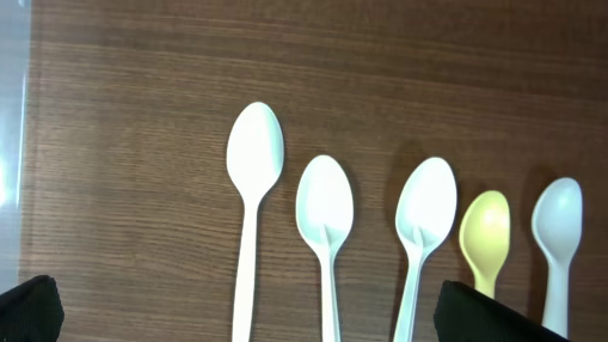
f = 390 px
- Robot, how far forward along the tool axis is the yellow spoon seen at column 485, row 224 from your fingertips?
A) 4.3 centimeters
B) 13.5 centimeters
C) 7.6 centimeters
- B
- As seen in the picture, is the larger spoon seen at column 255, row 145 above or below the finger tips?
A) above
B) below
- A
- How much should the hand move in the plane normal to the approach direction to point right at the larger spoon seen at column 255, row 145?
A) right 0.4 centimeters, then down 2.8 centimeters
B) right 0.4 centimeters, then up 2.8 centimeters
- A
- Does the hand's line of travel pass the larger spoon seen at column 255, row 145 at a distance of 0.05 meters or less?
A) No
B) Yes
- B
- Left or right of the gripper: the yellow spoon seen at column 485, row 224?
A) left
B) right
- B
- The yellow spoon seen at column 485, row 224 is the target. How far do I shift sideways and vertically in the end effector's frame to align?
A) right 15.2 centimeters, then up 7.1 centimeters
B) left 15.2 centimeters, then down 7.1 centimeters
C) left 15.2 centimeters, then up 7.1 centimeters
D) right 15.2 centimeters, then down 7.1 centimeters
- D
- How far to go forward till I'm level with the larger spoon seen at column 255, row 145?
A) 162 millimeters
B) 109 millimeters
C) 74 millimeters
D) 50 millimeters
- A
